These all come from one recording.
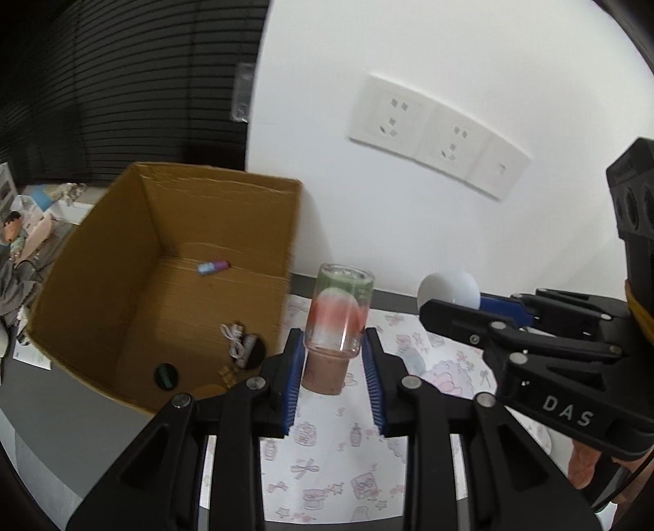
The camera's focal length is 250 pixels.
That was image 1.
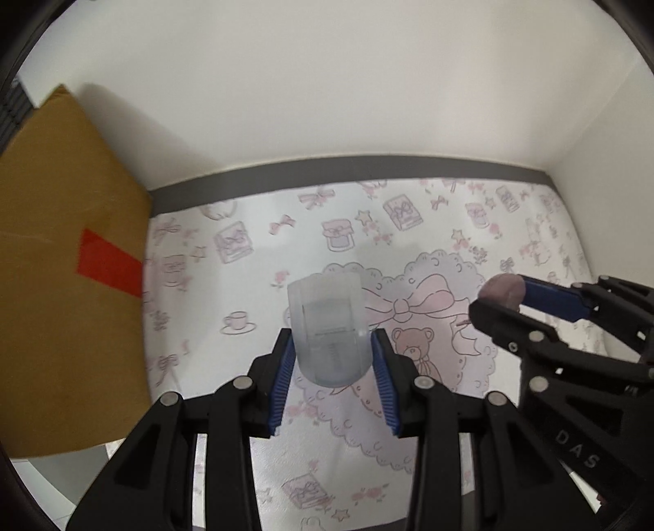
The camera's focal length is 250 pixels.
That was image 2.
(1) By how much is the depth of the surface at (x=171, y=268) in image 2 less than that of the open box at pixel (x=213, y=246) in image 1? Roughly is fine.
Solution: 17 cm
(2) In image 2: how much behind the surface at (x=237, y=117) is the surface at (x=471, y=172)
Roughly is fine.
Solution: Around 7 cm
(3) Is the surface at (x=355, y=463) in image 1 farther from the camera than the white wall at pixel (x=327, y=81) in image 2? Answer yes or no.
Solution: Yes
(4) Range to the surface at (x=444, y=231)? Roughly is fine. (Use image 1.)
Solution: Around 37 cm
